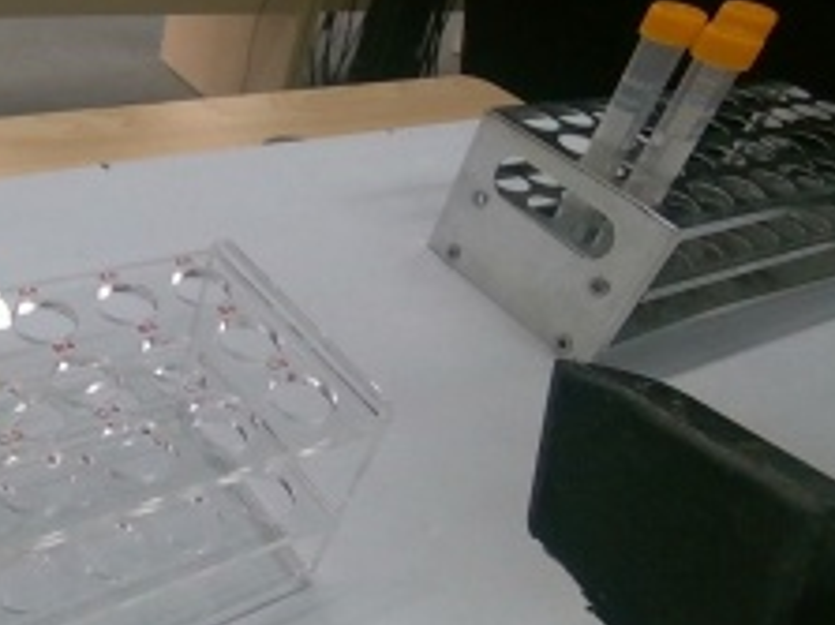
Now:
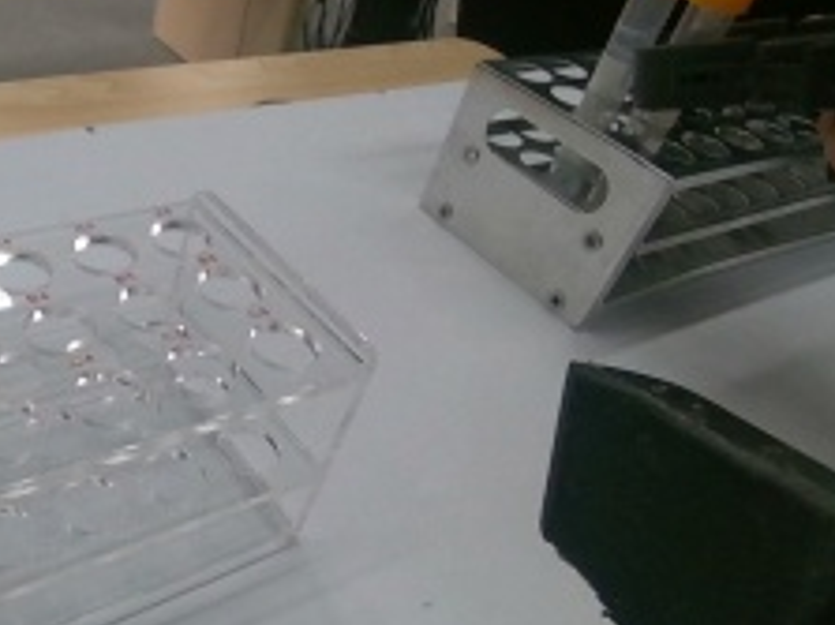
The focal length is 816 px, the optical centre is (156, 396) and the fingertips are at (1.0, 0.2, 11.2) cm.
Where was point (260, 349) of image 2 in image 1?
[279, 401]
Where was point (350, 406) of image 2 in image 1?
[365, 456]
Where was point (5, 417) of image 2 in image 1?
[32, 466]
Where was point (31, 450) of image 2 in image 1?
[57, 502]
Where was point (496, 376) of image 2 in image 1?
[504, 419]
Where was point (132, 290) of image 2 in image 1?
[154, 339]
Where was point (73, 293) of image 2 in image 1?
[97, 343]
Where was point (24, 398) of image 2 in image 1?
[51, 448]
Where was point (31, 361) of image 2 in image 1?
[59, 411]
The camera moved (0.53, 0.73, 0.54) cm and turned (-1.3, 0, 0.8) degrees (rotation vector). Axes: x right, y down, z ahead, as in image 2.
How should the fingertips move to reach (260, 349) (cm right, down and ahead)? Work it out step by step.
In image 1: (279, 401)
Lens distortion: small
With the camera's turn undone = (279, 401) rotated by (1.3, 0, -0.8) degrees = (279, 381)
Disparity in y = 381 − 349 = 32 px
Pixels from centre = 381 − 396 = -15 px
Depth = (focal length × move down − pixels from centre × move ahead) / disparity = (816 × 0.73 − (-15) × 0.54) / 32 = (595.68 − (-8.1)) / 32 = 603.78 / 32 = 18.9 cm
Right of the camera = (x − centre x) × depth / focal length = (260 − 156) × 18.9 / 816 = 2.4 cm
Down from the camera = (y − centre y) × depth / focal length = (349 − 396) × 18.9 / 816 = -1.1 cm
From the fingertips = (right, down, depth) − fingertips = (2.4, -1.1, 18.9) − (1.0, 0.2, 11.2) = (1.4, -1.3, 7.7) cm
If I closed now, would that point be between the fingertips? no
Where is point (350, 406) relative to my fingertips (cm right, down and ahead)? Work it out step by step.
In image 1: (365, 456)
Lens distortion: small
With the camera's turn undone = (365, 456) rotated by (1.3, 0, -0.8) degrees = (365, 434)
Disparity in y = 434 − 406 = 28 px
Pixels from centre = 434 − 396 = 38 px
Depth = (focal length × move down − pixels from centre × move ahead) / disparity = (816 × 0.73 − 38 × 0.54) / 28 = (595.68 − 20.52) / 28 = 575.16 / 28 = 20.5 cm
Right of the camera = (x − centre x) × depth / focal length = (350 − 156) × 20.5 / 816 = 4.9 cm
Down from the camera = (y − centre y) × depth / focal length = (406 − 396) × 20.5 / 816 = 0.3 cm
From the fingertips = (right, down, depth) − fingertips = (4.9, 0.3, 20.5) − (1.0, 0.2, 11.2) = (3.9, 0.1, 9.3) cm
If I closed now, would that point be between the fingertips? no
